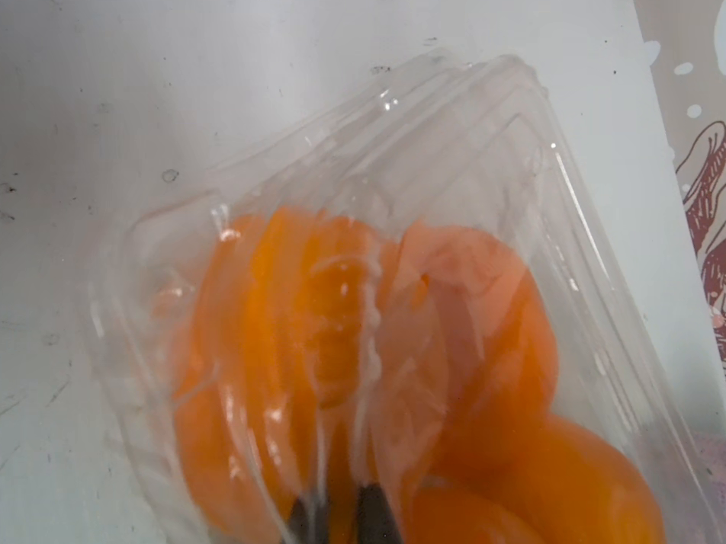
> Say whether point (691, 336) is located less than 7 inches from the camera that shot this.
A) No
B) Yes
A) No
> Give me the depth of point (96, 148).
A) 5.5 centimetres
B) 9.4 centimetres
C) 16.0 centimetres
C) 16.0 centimetres
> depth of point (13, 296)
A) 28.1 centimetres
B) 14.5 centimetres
B) 14.5 centimetres
